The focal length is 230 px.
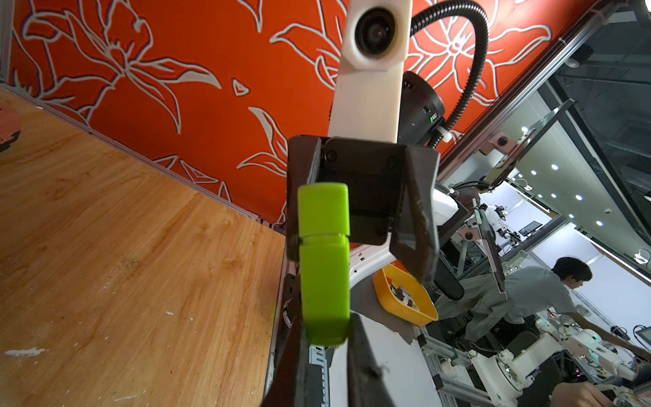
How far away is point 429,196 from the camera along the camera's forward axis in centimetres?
12.2

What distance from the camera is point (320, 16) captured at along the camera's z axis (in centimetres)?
49.8

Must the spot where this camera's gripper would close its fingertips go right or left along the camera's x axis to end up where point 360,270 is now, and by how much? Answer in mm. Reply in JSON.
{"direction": "right", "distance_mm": 64}

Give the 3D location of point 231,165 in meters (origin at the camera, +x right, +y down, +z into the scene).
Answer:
(-0.281, -0.086, 0.651)

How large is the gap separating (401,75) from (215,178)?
2.093 ft

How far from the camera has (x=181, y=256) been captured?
1.448 feet

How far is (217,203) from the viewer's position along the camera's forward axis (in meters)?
0.599

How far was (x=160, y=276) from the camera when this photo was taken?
0.393 m

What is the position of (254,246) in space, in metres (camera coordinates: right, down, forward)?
(-0.190, 0.117, 0.574)

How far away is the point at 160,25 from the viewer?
488mm

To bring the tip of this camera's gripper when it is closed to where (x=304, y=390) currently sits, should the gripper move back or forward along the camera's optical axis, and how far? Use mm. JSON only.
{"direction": "back", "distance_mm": 34}

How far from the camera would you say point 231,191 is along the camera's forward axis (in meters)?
0.692

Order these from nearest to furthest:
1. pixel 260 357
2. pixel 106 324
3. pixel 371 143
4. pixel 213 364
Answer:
pixel 371 143, pixel 106 324, pixel 213 364, pixel 260 357

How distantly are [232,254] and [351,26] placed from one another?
49.7cm

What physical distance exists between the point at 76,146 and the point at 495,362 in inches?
50.81

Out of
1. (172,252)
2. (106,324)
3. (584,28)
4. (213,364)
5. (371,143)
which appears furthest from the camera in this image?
(584,28)

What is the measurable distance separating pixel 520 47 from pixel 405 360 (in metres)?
0.808

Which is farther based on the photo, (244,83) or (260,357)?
(244,83)

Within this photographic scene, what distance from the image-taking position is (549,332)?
2.360 ft

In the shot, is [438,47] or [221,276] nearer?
[221,276]

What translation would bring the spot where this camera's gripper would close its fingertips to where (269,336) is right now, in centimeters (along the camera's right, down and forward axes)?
(-11.6, 20.2, 34.3)

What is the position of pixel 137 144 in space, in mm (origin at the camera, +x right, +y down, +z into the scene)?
(-508, -130, 603)

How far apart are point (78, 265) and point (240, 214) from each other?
0.323 m

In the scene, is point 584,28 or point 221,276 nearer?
point 221,276

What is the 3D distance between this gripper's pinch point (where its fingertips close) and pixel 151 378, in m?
0.358

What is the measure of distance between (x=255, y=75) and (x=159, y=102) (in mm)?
247

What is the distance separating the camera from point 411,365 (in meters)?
0.629
